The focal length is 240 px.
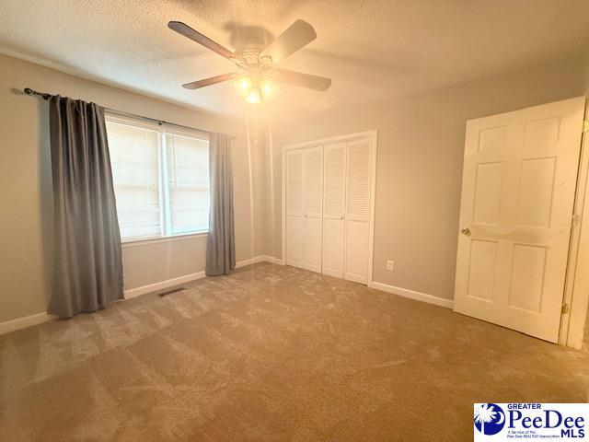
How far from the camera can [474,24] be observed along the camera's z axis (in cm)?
170

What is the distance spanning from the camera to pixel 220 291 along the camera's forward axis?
10.5 ft

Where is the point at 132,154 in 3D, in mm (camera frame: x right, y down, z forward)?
(-2002, -827, 2990)

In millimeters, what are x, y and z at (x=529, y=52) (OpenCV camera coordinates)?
(1962, -1402, 2014)

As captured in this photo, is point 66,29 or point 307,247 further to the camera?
point 307,247

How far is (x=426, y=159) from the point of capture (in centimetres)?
284

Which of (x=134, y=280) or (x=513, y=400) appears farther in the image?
(x=134, y=280)

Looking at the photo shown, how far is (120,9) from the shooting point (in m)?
1.60

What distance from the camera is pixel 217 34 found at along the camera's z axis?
6.08 feet

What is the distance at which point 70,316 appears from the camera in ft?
8.16

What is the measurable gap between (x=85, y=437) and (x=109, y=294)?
6.00 feet

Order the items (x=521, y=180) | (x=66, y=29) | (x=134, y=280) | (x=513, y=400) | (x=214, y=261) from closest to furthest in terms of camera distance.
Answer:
(x=513, y=400) → (x=66, y=29) → (x=521, y=180) → (x=134, y=280) → (x=214, y=261)

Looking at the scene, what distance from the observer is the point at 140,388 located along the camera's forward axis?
1604 millimetres

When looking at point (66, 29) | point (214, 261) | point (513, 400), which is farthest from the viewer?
point (214, 261)

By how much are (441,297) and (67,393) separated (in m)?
3.43

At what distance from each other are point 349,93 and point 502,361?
2.96 meters

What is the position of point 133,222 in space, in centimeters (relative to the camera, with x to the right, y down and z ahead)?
(-203, 2, 306)

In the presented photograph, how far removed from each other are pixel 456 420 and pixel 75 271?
11.3 ft

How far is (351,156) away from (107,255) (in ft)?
10.8

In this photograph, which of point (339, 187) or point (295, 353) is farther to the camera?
point (339, 187)

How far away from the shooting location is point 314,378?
1.69 metres

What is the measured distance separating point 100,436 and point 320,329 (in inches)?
65.2

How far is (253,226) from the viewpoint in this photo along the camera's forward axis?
4504mm
